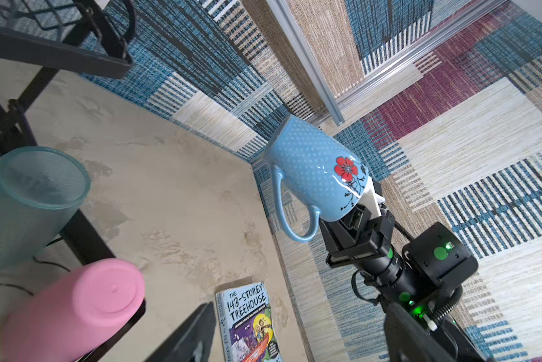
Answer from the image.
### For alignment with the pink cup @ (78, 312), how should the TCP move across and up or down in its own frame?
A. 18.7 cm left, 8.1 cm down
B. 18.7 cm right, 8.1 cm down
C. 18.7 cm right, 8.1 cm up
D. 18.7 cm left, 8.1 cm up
A.

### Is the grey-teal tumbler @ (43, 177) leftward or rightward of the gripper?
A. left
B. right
A.

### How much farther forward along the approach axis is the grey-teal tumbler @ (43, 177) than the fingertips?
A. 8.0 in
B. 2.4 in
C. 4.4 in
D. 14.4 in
C.

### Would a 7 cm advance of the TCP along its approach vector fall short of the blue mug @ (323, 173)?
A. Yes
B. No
A.

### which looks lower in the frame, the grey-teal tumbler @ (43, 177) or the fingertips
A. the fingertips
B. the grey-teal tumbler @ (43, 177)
A.

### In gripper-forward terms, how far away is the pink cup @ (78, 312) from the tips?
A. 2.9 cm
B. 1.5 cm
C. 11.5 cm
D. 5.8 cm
D.

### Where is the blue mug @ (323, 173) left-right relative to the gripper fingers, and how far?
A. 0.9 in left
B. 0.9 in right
B.

